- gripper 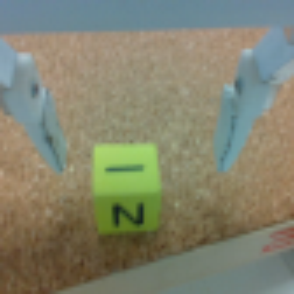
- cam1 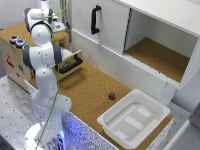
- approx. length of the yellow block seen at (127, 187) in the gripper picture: 4.9 centimetres
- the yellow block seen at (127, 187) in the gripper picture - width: 3.2 centimetres
